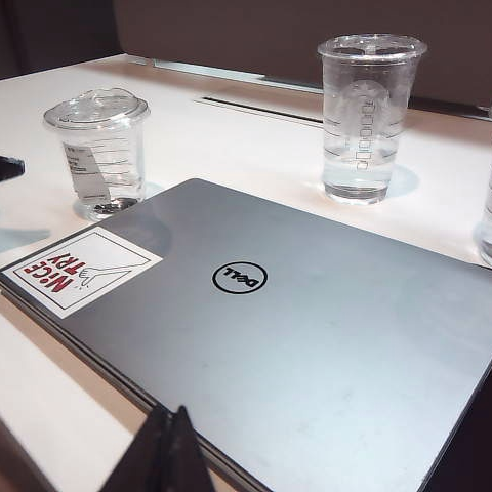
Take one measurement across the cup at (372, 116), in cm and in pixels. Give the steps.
True size ~ 15.8 cm
Edges: (372, 34), (372, 202)
Apparent size = 202 - 34 = 168 px
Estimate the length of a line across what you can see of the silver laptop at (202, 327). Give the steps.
True size ~ 32.8 cm
Edges: (6, 266), (466, 410)
Apparent size = sqrt((466 - 6)**2 + (410 - 266)**2) = 482 px
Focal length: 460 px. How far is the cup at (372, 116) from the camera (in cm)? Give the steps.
Depth = focal length * true size / apparent size = 460 * 15.8 / 168 = 43.3 cm
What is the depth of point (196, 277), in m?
0.34
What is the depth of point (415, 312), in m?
0.30
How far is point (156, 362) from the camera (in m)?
0.27
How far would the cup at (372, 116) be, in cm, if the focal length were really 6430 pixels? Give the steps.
Depth = focal length * true size / apparent size = 6430 * 15.8 / 168 = 604.7 cm
